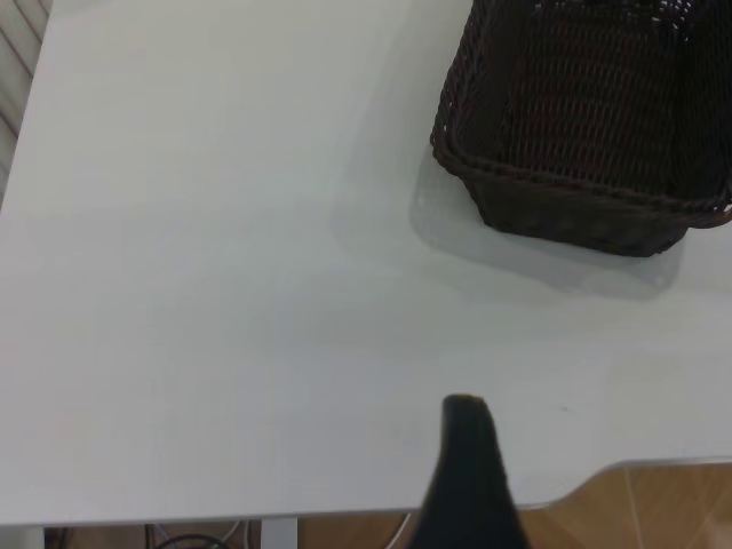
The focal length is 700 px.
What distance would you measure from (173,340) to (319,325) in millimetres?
106

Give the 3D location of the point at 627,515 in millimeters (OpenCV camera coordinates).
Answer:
(432, 397, 1205)

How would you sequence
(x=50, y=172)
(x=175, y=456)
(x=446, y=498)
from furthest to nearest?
1. (x=50, y=172)
2. (x=175, y=456)
3. (x=446, y=498)

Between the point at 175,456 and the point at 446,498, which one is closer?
the point at 446,498

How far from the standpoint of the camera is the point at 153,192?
568 millimetres

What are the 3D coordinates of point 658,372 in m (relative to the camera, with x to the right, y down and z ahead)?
(0.197, 0.062, 0.490)

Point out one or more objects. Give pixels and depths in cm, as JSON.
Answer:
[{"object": "black basket", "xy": [583, 127], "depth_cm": 57.6}]

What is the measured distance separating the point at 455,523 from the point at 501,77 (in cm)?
52.3

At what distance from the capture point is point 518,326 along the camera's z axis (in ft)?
1.666

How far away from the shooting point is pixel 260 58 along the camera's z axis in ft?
2.065

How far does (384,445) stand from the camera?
0.472 meters

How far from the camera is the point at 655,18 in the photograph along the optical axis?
2.054ft

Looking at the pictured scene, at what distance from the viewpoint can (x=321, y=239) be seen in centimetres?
54.4

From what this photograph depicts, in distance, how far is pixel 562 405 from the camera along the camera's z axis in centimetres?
48.1

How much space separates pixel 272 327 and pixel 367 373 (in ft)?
0.257

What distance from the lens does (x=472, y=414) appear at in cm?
11.8

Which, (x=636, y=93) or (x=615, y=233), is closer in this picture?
(x=615, y=233)

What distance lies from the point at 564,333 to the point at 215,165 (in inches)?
12.11
